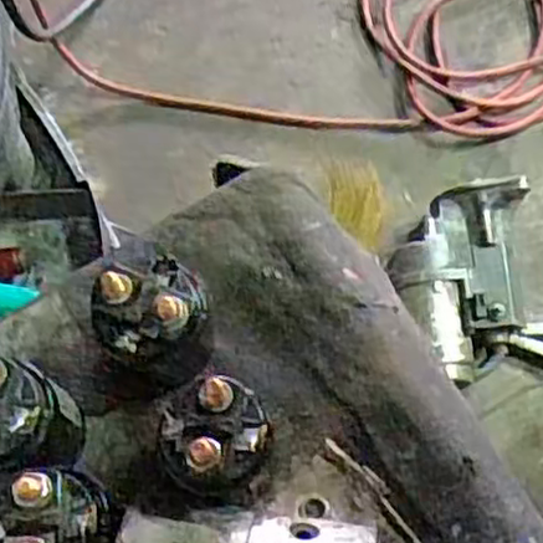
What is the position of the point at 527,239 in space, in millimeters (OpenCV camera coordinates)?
(317, -40, 1070)

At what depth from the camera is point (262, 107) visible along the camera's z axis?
1156mm

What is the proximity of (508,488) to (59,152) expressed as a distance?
0.457 m

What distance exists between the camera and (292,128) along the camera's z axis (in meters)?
1.146

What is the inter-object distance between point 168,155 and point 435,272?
1.238 ft

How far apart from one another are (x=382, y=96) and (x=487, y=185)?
240 mm

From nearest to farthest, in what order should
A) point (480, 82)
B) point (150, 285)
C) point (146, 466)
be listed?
point (150, 285) → point (146, 466) → point (480, 82)

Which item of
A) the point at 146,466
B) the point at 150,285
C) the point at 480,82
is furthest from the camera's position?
the point at 480,82

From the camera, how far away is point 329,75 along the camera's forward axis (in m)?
1.167

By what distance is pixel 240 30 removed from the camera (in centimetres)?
121.7

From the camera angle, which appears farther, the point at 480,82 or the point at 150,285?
the point at 480,82

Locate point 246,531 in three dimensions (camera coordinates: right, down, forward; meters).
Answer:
(-0.010, 0.109, 0.362)

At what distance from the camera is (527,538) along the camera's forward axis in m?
0.404

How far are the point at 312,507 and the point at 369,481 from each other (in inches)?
1.21

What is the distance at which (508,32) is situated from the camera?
1180 mm

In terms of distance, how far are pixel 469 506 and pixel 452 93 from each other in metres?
0.797

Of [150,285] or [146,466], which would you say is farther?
[146,466]

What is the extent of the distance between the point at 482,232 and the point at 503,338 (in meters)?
0.121

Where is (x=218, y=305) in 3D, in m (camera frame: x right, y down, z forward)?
(-0.027, 0.018, 0.457)

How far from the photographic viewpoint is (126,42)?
1.178 meters

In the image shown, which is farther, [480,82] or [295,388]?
[480,82]

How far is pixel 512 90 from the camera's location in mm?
1132

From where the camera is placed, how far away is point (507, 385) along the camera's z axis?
997mm
